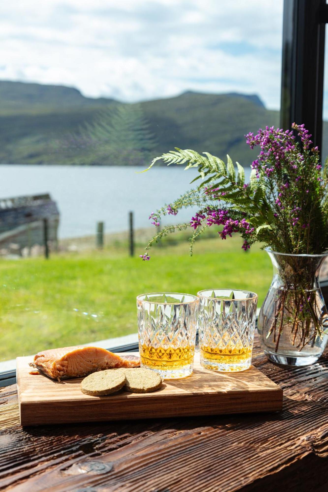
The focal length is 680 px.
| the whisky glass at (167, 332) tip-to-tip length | 4.4 inches |
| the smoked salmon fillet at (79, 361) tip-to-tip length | 5.5 inches |
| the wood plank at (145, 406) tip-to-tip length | 12.3 inches |
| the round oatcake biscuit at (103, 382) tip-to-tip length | 2.2 inches |
